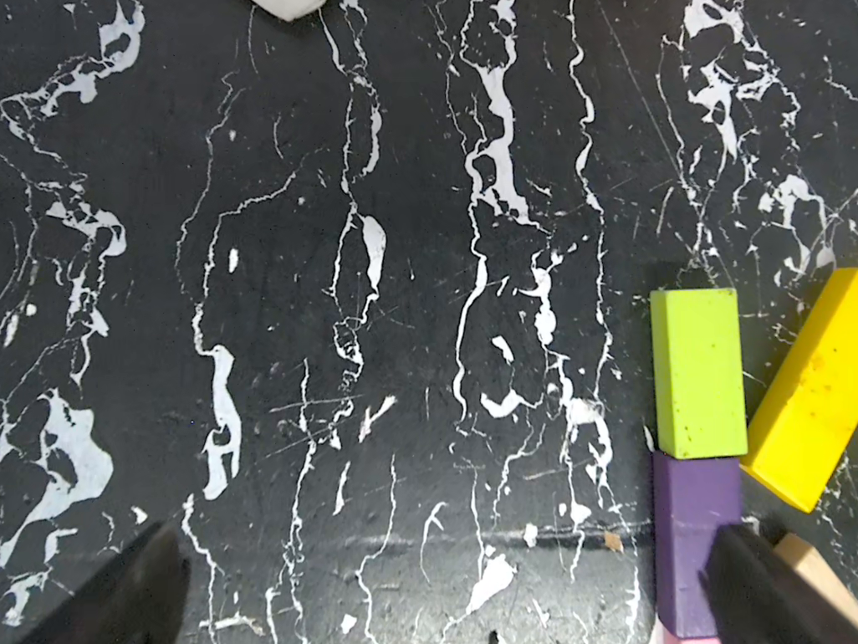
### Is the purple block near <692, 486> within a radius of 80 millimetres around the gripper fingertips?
No

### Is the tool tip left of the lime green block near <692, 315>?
Yes

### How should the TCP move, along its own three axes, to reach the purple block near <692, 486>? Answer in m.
The fingertips will meet the purple block near <692, 486> after a gripper-frame move of 0.090 metres to the right, 0.087 metres down and 0.089 metres forward.

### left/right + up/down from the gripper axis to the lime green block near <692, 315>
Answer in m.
It's 0.093 metres to the right and 0.036 metres down.

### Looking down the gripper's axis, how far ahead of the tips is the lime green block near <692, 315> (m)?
Something like 0.122 metres.

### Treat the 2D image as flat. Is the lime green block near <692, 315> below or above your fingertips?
The lime green block near <692, 315> appears above the fingertips in the 2D image.

